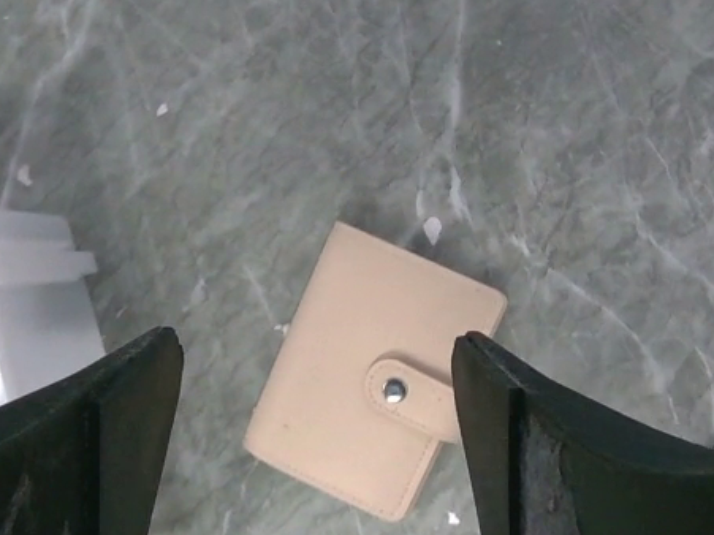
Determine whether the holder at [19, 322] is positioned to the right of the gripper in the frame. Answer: no
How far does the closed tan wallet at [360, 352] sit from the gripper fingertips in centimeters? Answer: 10.5 centimeters
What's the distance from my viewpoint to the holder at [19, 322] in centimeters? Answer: 22.9 centimeters
